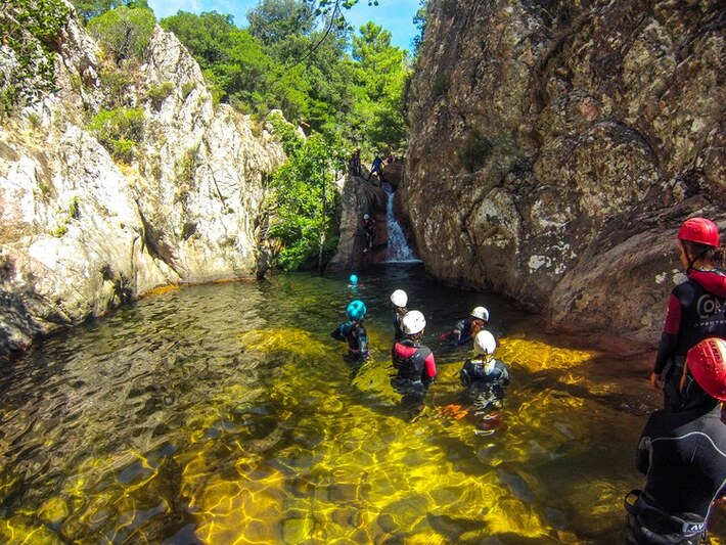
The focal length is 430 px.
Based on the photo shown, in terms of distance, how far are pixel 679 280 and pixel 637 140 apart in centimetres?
409

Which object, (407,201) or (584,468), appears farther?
(407,201)

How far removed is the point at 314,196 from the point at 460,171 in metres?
11.6

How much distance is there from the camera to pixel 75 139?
17641 mm

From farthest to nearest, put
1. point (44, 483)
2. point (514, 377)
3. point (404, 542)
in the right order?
point (514, 377)
point (44, 483)
point (404, 542)

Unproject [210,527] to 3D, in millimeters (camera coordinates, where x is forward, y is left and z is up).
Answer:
(4477, 1576, -2625)

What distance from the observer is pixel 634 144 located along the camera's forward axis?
32.3 ft

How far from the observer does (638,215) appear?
934 cm

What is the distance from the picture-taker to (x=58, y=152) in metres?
16.6

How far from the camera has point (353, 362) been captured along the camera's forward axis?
8.34 meters

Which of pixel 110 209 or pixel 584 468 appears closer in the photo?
pixel 584 468

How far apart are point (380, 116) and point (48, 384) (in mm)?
25693

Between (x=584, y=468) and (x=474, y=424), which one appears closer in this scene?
(x=584, y=468)

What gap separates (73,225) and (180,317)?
217 inches

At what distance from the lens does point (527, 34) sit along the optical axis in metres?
13.0

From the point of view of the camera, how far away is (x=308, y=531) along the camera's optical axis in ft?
14.4

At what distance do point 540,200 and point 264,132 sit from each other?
2089 cm

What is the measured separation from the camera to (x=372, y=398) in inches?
284

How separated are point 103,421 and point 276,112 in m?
26.1

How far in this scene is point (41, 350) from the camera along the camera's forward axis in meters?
11.5

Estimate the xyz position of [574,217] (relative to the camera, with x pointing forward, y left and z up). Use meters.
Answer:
(11.21, -5.45, 1.43)

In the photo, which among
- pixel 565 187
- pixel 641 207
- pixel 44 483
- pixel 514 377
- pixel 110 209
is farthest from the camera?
pixel 110 209

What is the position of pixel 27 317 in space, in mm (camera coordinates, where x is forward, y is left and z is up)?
(12281, 9502, -1273)
